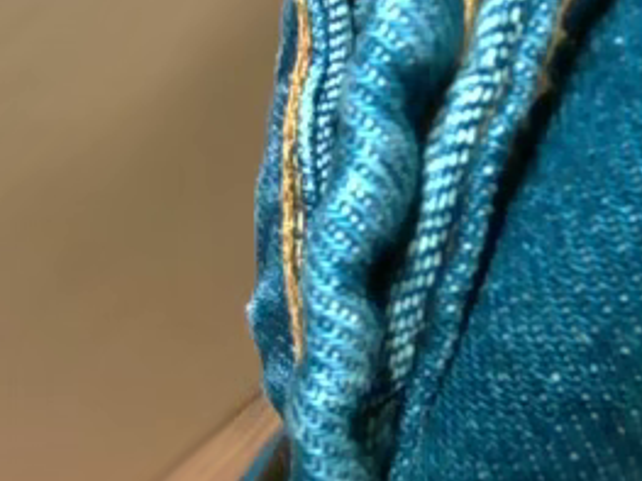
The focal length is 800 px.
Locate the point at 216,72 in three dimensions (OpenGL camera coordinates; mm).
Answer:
(-51, 84, -395)

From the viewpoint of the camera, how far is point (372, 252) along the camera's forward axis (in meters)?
0.076

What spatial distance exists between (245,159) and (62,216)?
0.325 ft

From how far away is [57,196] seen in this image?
1.319 feet

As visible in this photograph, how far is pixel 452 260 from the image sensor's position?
7.5cm

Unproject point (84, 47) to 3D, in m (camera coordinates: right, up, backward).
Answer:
(-0.103, 0.085, -0.354)

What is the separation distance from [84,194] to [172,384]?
0.185 m

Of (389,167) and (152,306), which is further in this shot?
(152,306)

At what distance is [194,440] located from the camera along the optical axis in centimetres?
60.6

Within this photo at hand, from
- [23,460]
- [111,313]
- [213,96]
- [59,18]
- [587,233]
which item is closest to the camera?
[587,233]

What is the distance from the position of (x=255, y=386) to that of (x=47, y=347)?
0.175 metres

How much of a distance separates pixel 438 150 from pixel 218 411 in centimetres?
54.5

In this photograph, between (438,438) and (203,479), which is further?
(203,479)

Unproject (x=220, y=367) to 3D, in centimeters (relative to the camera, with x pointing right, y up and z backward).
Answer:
(-6.8, -8.7, -56.2)

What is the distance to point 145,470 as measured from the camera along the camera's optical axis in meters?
0.602

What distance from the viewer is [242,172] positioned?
1.472 feet

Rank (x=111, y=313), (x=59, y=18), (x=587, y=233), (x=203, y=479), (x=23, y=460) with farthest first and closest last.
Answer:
(x=203, y=479)
(x=23, y=460)
(x=111, y=313)
(x=59, y=18)
(x=587, y=233)

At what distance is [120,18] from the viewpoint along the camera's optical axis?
35.3cm

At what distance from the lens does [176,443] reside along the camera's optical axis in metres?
0.598

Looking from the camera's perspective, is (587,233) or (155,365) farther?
(155,365)

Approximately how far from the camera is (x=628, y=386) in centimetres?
6.8

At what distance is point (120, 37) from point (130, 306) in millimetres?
177
